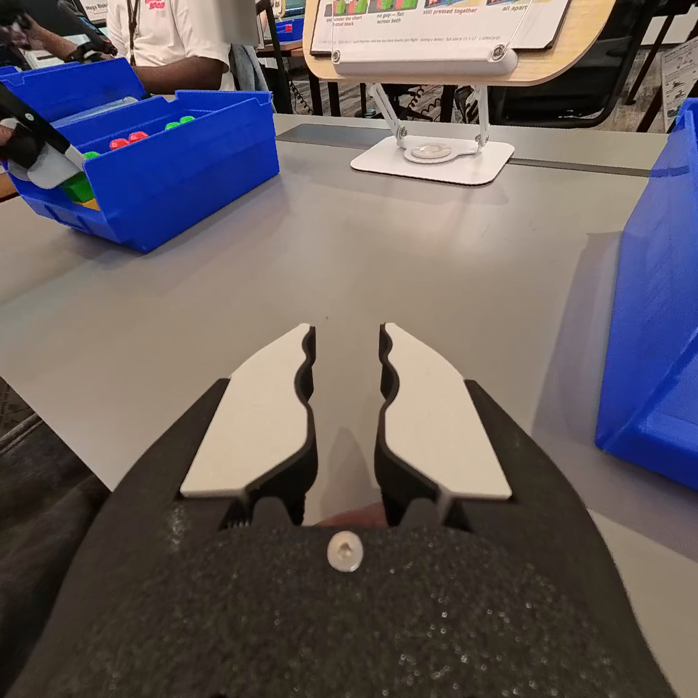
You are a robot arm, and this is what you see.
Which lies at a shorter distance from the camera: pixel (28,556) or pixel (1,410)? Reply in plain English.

Of pixel (1,410) and pixel (28,556), the one nearer the lens is pixel (28,556).

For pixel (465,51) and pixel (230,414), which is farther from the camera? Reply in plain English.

Of pixel (465,51) and pixel (230,414), the camera is farther from pixel (465,51).

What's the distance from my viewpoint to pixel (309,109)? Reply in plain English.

From where the picture was taken, pixel (309,109) is about 297.1cm away.

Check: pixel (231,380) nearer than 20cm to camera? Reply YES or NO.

YES

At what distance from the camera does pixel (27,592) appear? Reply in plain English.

The image puts pixel (27,592) at a depth of 20.7cm.

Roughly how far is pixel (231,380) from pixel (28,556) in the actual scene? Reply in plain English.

The distance of pixel (231,380) from pixel (28,556) is about 28.6cm.

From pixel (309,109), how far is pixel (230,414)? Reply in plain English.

The segment joining pixel (309,109) and pixel (230,414) has a length of 380.2cm.

